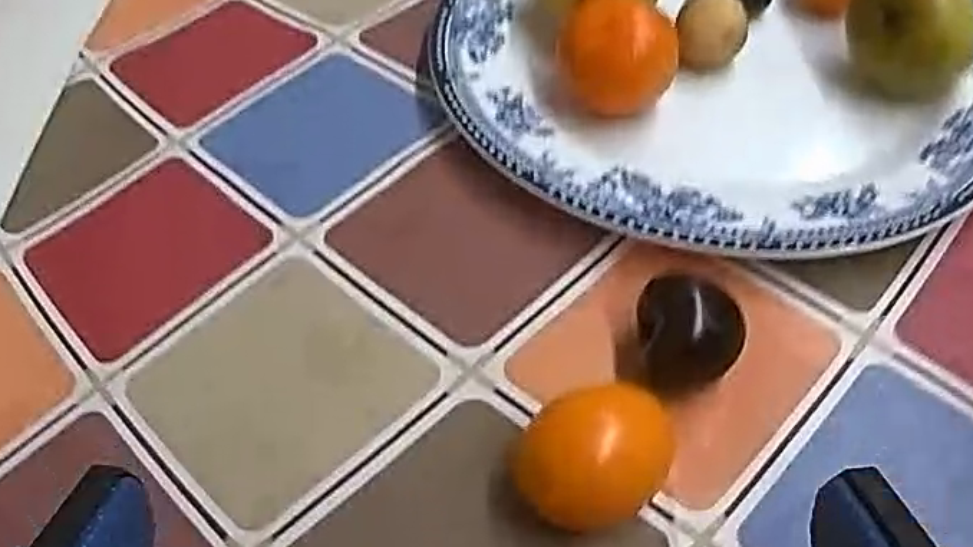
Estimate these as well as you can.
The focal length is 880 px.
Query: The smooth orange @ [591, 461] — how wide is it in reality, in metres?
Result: The smooth orange @ [591, 461]: about 0.037 m.
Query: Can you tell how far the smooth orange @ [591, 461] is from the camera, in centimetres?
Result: About 18.2 cm from the camera.
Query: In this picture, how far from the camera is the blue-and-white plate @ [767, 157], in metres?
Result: That's 0.270 m.
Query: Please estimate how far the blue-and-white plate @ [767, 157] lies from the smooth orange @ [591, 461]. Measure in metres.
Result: Close to 0.132 m.
